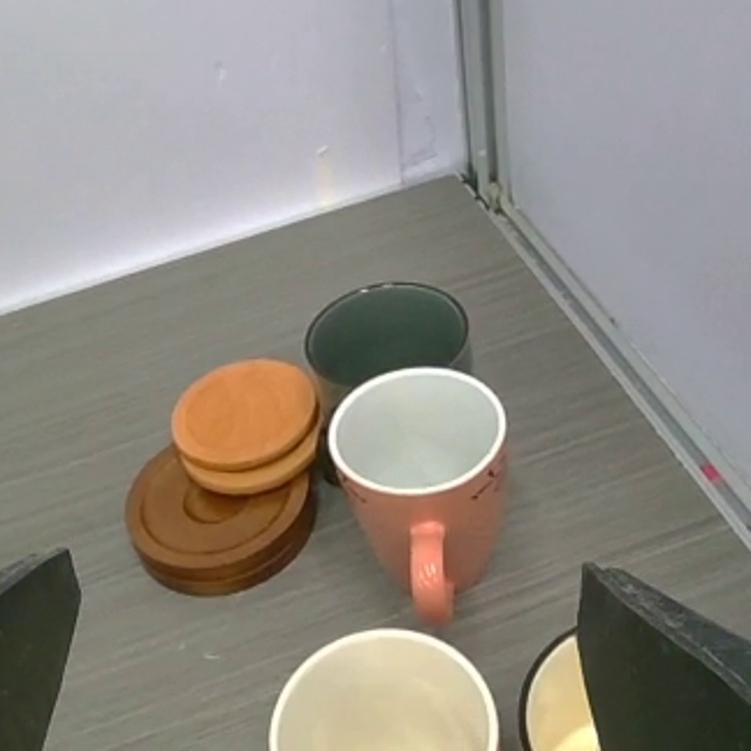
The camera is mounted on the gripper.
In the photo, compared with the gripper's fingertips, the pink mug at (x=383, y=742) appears lower.
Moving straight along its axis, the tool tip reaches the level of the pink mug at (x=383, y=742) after 8 cm.
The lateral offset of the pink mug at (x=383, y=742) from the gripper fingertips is 2 cm right.
